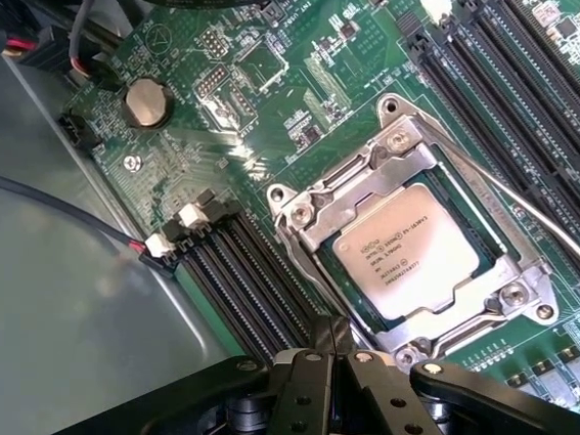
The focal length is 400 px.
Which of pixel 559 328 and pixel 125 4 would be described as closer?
pixel 559 328

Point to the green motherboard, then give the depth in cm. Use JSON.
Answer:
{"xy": [278, 102], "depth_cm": 16.3}

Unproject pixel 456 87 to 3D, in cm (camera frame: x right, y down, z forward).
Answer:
(5.8, -4.6, 13.9)

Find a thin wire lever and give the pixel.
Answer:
[503, 188]

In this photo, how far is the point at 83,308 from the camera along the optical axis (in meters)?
0.139

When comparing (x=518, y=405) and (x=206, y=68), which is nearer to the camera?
(x=518, y=405)

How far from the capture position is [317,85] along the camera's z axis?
157 mm

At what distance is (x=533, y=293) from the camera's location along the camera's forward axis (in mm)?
140

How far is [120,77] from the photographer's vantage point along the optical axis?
0.181 metres

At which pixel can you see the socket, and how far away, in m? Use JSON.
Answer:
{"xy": [301, 215], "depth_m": 0.160}

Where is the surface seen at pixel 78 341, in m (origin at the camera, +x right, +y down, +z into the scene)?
(-0.068, 0.040, 0.130)

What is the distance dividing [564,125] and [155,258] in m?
0.161

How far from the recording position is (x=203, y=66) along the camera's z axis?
0.170 m

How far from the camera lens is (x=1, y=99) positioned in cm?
16.8

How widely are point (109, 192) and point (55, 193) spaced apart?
2.8 cm

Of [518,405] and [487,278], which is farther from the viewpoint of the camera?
[487,278]

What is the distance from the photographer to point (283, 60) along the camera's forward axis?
16.0 centimetres

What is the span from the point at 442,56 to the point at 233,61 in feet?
0.267

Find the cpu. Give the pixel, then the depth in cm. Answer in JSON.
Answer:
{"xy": [408, 262], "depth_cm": 14.8}

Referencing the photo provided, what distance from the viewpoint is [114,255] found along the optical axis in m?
0.166

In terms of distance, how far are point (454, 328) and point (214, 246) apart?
0.103 metres
